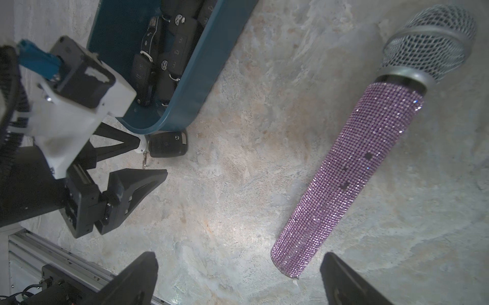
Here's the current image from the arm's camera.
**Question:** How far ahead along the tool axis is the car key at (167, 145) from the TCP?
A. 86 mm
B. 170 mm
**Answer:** B

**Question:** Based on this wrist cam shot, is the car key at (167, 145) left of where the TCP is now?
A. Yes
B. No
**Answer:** A

